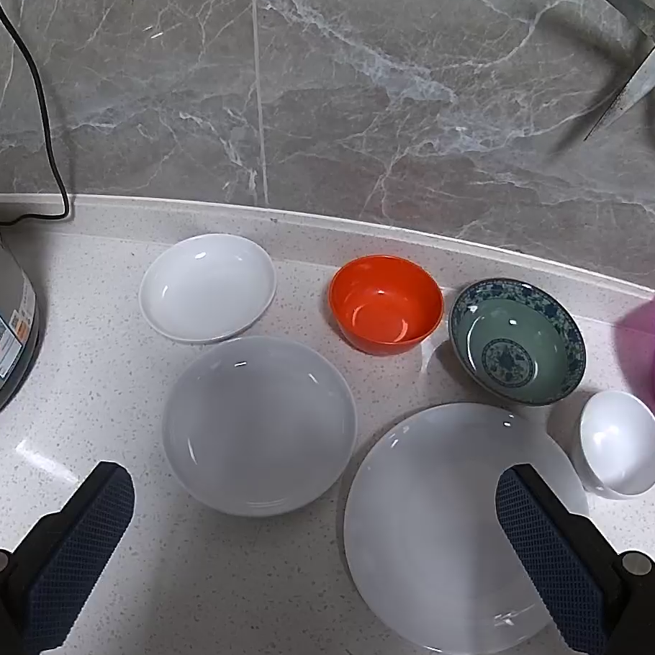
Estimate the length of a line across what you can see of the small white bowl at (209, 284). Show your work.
Physical size ≈ 15.6 cm
Edges: (146, 319), (269, 257)
Size in the image = √((269 - 146)² + (319 - 257)²) = 138 px
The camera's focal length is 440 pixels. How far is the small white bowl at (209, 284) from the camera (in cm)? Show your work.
Depth = focal length · physical size / size in the image = 440 · 15.6 / 138 = 49.7 cm
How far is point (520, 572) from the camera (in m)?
0.323
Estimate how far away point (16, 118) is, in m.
0.398
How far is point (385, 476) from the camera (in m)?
0.374
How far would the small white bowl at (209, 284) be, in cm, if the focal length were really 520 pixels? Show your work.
Depth = focal length · physical size / size in the image = 520 · 15.6 / 138 = 58.8 cm
